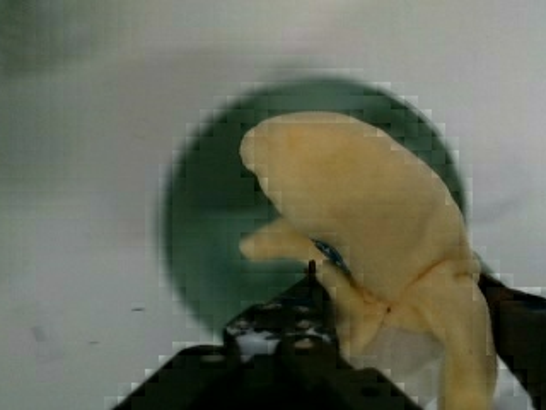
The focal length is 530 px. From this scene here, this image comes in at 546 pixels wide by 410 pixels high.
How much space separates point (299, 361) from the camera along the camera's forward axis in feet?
0.337

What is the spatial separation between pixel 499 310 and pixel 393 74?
16.5 cm

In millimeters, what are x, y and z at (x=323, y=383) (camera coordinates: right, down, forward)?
(9, 30, 90)

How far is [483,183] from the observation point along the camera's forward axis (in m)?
0.269

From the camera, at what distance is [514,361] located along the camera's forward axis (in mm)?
140

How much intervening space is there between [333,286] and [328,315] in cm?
3.1

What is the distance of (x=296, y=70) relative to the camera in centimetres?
27.9

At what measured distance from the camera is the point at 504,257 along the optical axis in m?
0.263

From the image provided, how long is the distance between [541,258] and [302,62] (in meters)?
0.159

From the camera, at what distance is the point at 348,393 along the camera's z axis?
0.084 metres

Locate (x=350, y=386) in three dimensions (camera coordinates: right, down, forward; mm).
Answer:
(13, 30, 86)

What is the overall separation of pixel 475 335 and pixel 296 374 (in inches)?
2.68

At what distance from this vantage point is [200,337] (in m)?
0.261

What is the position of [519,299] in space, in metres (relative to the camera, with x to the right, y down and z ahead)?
(0.067, 0.026, 0.140)

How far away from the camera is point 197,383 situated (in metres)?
0.096

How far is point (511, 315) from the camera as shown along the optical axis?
0.141m
